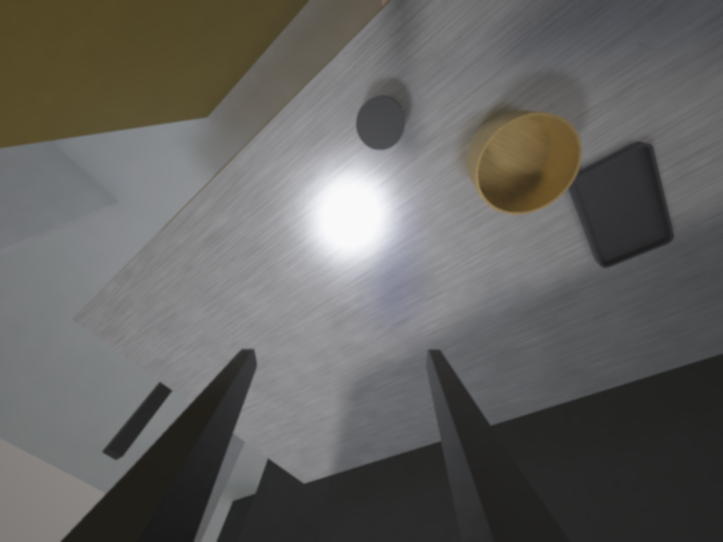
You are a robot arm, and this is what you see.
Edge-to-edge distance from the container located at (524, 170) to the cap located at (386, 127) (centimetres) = 7.1
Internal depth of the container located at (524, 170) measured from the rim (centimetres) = 5.7
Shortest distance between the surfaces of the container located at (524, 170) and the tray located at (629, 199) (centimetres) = 2.9
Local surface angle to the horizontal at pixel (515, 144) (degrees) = 0
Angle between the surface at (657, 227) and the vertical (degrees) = 89
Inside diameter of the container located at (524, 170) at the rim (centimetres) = 8.5
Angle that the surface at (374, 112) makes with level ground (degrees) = 0
